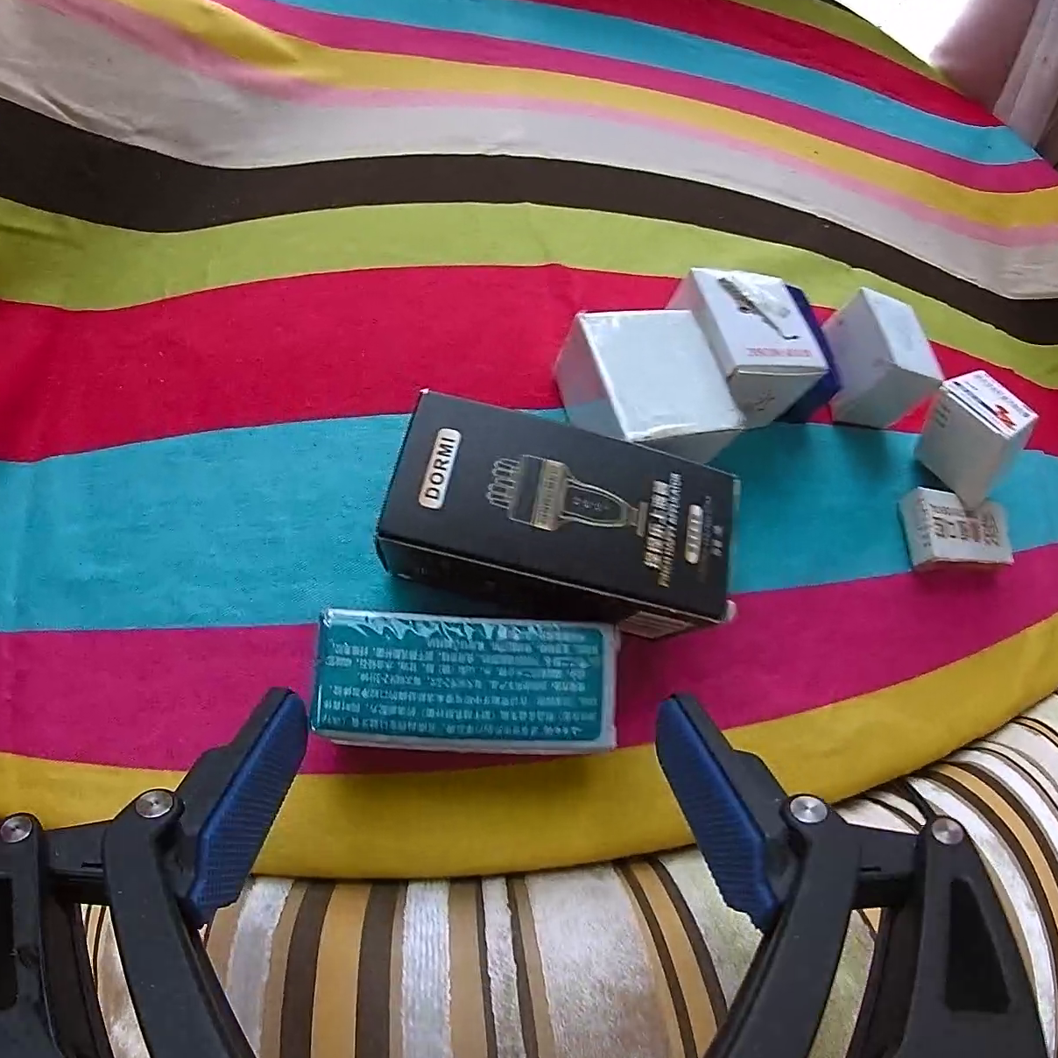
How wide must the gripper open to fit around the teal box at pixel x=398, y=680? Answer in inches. About 1.2 in.
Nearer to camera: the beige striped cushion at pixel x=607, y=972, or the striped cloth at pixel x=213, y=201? The beige striped cushion.
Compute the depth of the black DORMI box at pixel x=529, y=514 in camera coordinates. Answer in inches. About 4.6 in.
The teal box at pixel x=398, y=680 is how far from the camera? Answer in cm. About 11.4 cm.
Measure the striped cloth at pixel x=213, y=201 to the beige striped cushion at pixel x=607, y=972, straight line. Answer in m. About 0.312 m.
